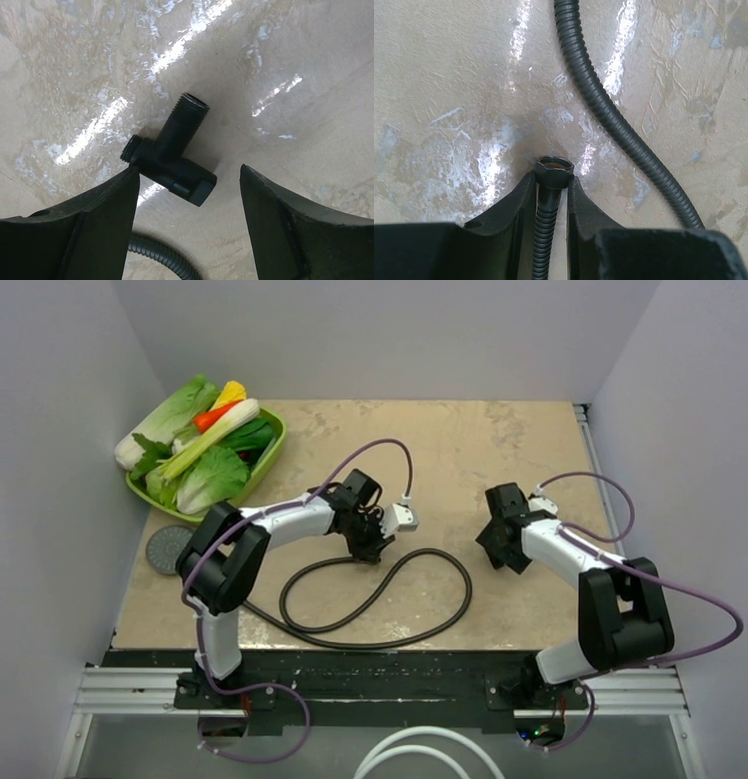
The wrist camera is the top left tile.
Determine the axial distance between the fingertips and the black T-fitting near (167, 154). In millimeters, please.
~8 mm

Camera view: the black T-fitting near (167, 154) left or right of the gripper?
Left

